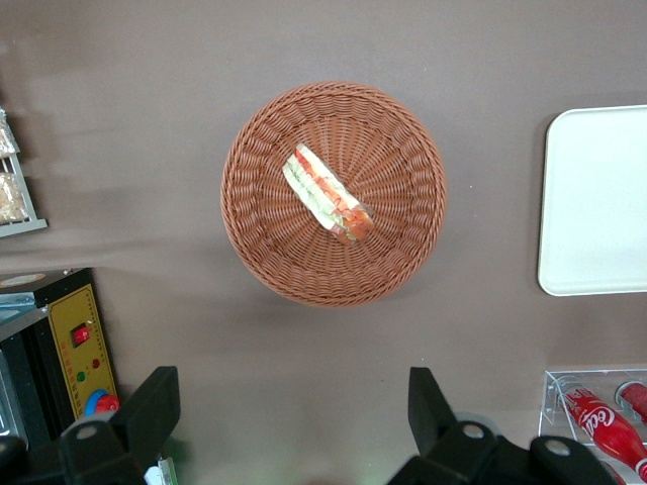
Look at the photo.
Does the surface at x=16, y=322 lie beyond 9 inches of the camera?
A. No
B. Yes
B.
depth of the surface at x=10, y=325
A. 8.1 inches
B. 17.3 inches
B.
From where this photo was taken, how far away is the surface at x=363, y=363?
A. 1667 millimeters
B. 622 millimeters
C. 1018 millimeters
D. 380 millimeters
B.
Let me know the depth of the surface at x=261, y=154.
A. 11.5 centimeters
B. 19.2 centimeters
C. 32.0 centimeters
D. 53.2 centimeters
D.
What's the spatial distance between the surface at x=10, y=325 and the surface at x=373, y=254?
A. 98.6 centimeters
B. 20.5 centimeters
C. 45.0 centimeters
C.
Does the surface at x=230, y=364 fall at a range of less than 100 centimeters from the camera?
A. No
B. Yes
B.
